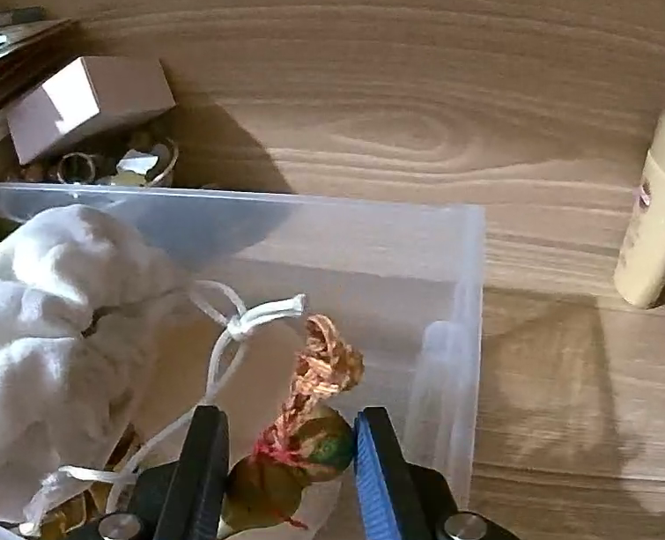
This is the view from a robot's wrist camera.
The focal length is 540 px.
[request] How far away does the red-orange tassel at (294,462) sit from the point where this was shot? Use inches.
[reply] I'd say 4.5 in.
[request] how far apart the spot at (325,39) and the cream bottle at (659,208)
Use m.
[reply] Straight line: 0.189 m.
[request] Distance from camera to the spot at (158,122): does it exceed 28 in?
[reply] no
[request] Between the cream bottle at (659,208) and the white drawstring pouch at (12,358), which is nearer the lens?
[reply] The white drawstring pouch, I think.
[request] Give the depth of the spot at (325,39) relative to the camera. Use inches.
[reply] Around 10.6 in.
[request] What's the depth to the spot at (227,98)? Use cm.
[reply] 30.1 cm from the camera.
